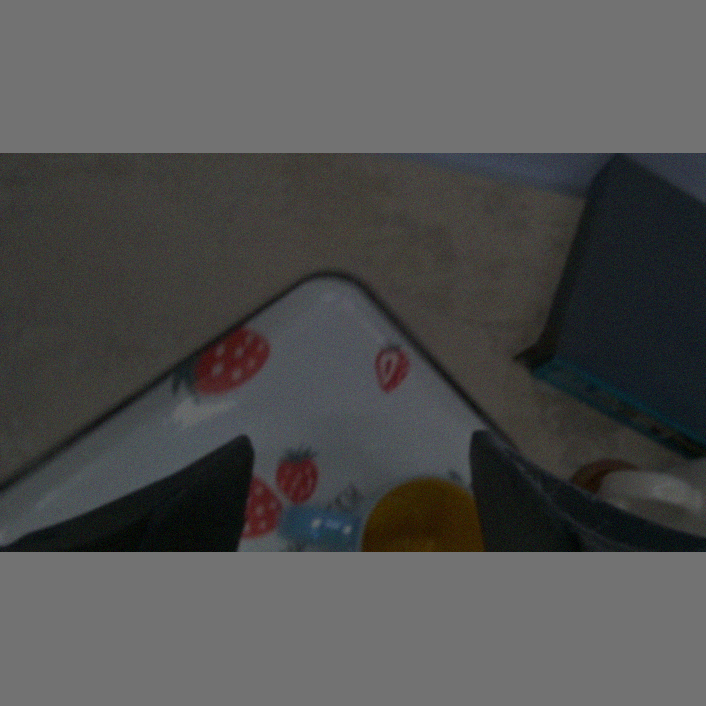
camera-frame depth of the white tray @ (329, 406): 39.1 centimetres.
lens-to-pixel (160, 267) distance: 41.0 centimetres.
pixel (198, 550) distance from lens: 10.4 centimetres.
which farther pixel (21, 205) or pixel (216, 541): Pixel (21, 205).
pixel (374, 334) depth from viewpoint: 41.8 centimetres.
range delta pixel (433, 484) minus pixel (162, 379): -9.4 centimetres.
